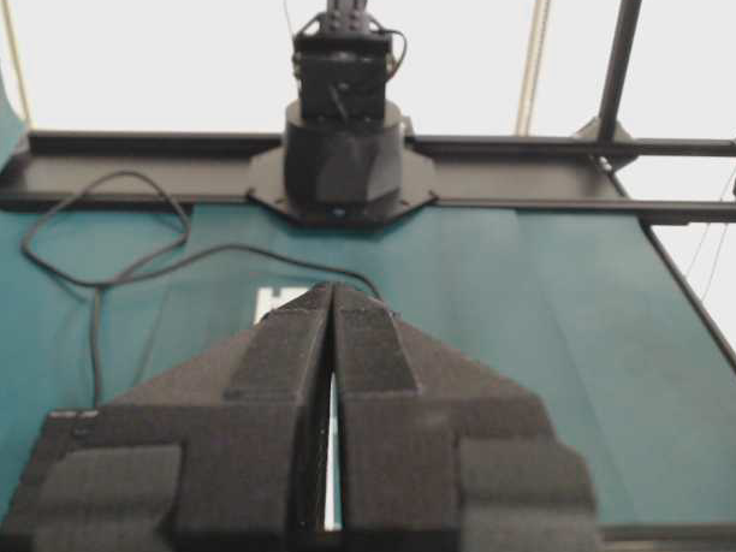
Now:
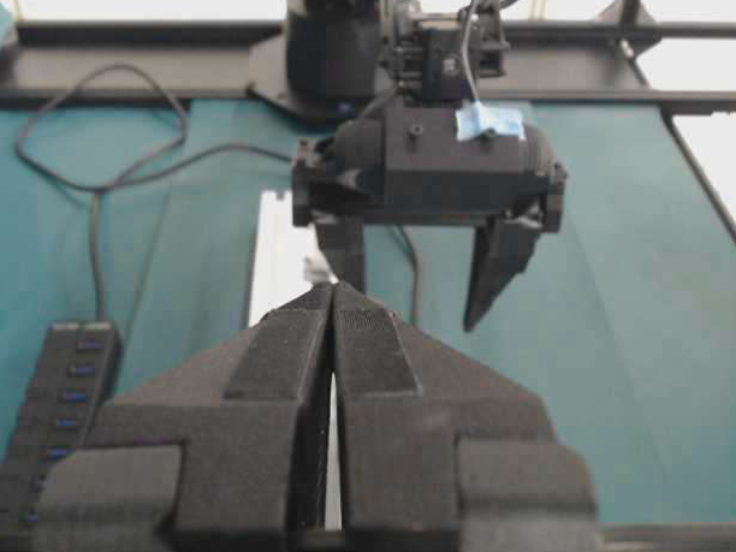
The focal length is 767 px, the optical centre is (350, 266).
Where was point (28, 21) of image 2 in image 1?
[39, 131]
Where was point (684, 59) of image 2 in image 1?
[660, 173]
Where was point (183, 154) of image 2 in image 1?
[184, 254]
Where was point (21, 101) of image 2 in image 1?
[29, 204]
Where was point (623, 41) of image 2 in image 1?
[602, 157]
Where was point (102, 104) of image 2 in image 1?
[108, 207]
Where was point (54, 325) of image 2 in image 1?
[52, 413]
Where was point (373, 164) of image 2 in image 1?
moved
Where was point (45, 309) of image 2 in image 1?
[43, 398]
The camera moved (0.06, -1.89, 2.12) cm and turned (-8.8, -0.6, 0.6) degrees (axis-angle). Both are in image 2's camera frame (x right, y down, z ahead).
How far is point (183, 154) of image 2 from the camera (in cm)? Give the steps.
Same point in image 1: (184, 254)
Lens distortion: small
Corrected for the turn = (184, 254) rotated by (8.8, 0.6, -0.6) degrees = (189, 137)
Shift in y = 137 - 154 = -17 px
Pixels from centre = 137 - 266 = -129 px
Depth = (focal length * move down - pixels from centre * move ahead) / shift = (767 * (-1.89) - (-129) * 2.12) / (-17) = (-1449.63 - (-273.48)) / (-17) = -1176.15 / (-17) = 69.2 cm
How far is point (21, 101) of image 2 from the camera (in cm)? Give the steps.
Same point in image 1: (29, 204)
Lens distortion: small
Corrected for the turn = (29, 204) rotated by (8.8, 0.6, -0.6) degrees = (29, 87)
Shift in y = 87 - 101 = -14 px
Pixels from centre = 87 - 266 = -179 px
Depth = (focal length * move down - pixels from centre * move ahead) / shift = (767 * (-1.89) - (-179) * 2.12) / (-14) = (-1449.63 - (-379.48)) / (-14) = -1070.15 / (-14) = 76.4 cm
